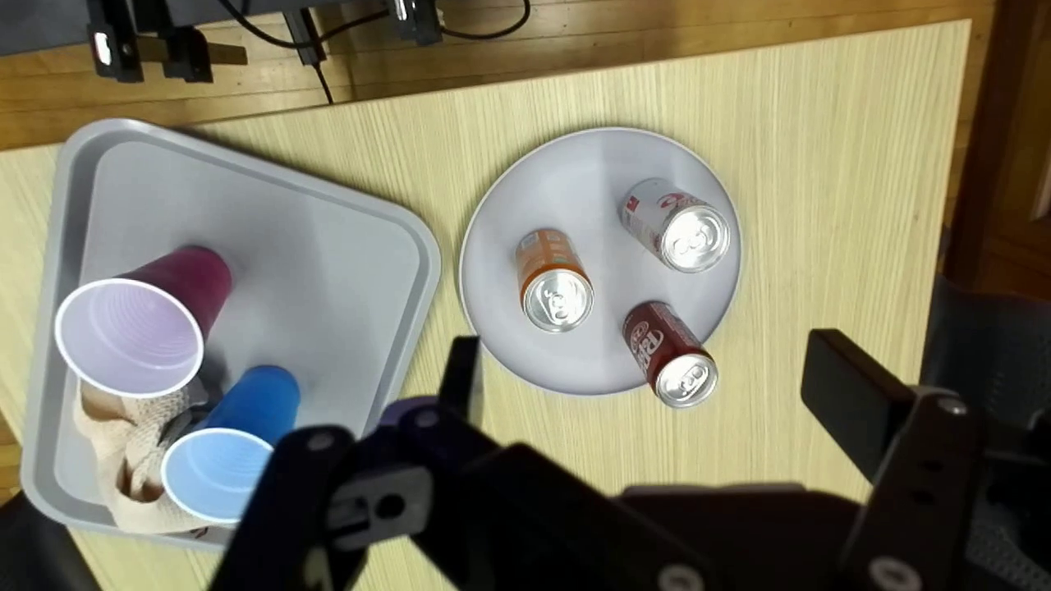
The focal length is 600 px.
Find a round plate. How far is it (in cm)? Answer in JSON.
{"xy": [560, 191], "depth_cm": 53.0}
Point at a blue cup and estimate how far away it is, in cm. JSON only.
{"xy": [213, 465], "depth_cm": 50.6}
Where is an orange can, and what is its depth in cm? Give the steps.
Position in the image: (556, 294)
Edge pixels: (519, 296), (581, 265)
Apparent size = sqrt((581 - 519)^2 + (296 - 265)^2) = 69 px
Real size ≈ 5.2 cm
Depth = focal length * real size / apparent size = 600 * 5.2 / 69 = 45.2 cm
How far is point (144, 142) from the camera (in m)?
0.47
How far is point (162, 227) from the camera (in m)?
0.50
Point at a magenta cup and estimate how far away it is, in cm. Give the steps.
Position in the image: (136, 317)
Edge pixels: (129, 272), (174, 390)
Apparent size = sqrt((174 - 129)^2 + (390 - 272)^2) = 126 px
Real size ≈ 9.1 cm
Depth = focal length * real size / apparent size = 600 * 9.1 / 126 = 43.3 cm
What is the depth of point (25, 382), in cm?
54.2
